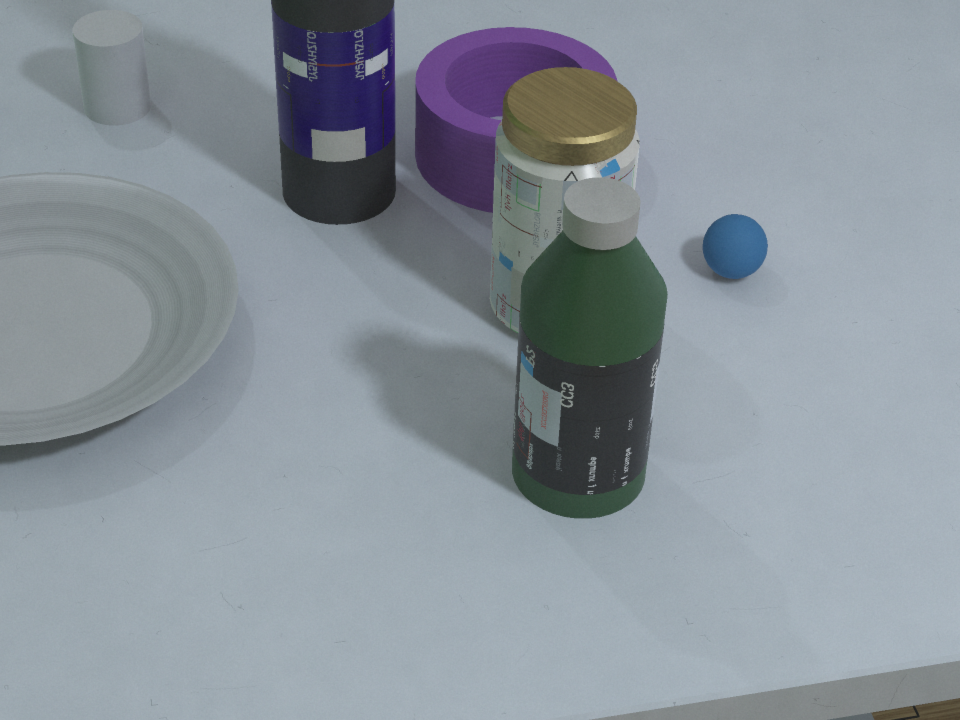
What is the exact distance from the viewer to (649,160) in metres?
0.99

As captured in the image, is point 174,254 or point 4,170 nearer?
point 174,254

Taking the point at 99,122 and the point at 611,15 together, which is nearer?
the point at 99,122

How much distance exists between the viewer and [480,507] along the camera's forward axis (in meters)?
0.79

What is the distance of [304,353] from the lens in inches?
33.90

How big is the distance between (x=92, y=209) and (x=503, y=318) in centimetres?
22.0

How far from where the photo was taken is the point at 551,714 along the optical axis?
0.71m

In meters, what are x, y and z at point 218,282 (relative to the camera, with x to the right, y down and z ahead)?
(-0.125, -0.037, 0.867)

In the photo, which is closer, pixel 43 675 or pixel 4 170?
pixel 43 675

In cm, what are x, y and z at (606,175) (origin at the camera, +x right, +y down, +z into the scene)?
(5.6, -8.2, 80.3)

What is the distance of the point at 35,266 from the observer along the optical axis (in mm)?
898

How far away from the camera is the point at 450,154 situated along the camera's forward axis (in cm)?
93.6

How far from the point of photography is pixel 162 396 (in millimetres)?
801

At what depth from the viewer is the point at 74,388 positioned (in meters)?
0.83

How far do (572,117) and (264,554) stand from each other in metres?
0.23

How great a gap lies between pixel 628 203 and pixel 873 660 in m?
0.21

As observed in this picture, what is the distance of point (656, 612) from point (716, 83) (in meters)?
0.40

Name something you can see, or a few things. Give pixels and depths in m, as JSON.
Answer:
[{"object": "bottle", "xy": [588, 358], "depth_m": 0.723}]
